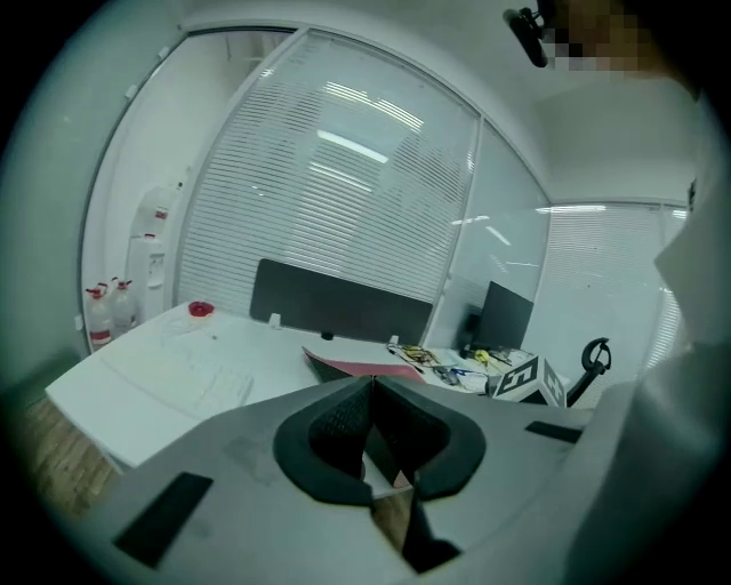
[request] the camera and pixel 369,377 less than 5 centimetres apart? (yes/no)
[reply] No.
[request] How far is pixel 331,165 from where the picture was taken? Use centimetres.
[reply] 58.4 centimetres.
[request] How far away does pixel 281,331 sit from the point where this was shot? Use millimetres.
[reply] 593 millimetres.
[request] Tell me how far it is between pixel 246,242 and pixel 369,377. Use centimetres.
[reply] 67.8 centimetres.
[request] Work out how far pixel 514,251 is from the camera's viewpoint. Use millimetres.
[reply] 1038 millimetres.
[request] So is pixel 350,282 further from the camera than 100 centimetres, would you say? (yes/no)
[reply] No.
